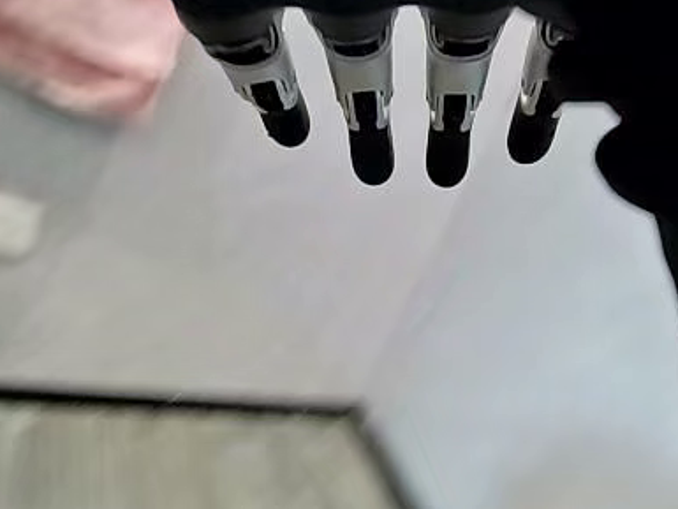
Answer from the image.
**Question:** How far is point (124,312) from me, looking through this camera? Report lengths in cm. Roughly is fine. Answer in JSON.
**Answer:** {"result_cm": 98}

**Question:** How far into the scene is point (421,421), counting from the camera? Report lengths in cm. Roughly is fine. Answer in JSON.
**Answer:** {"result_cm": 106}

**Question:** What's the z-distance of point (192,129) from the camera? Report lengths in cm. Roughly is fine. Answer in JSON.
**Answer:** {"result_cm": 87}

